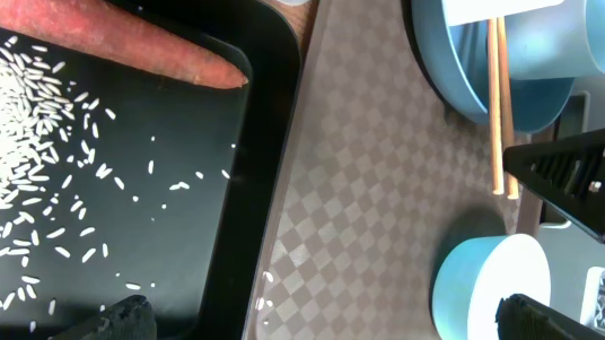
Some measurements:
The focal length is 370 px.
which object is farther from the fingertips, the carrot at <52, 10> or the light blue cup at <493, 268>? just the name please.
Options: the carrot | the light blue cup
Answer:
the light blue cup
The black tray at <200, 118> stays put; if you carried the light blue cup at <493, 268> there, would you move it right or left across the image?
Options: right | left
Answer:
left
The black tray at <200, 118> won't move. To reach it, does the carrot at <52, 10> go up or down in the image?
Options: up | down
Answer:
down
